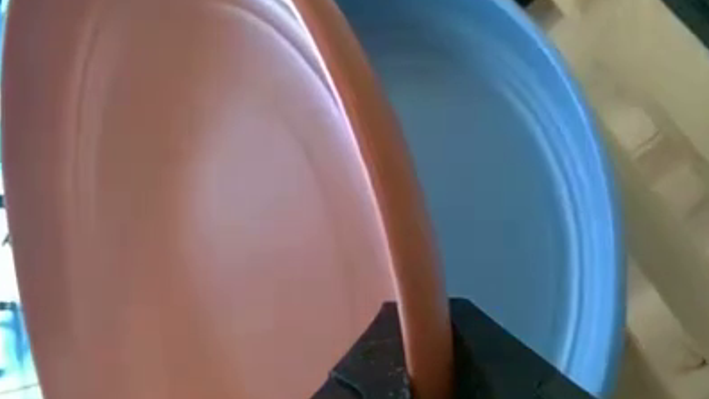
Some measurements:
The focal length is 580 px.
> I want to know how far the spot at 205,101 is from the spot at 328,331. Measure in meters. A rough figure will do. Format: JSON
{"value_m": 0.07}
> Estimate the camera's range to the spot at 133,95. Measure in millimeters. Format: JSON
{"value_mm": 188}
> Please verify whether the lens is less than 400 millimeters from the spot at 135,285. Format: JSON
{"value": true}
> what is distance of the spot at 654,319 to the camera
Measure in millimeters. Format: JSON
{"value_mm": 150}
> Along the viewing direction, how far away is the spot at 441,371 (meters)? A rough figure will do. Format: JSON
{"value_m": 0.08}
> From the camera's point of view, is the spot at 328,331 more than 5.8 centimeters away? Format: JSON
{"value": true}
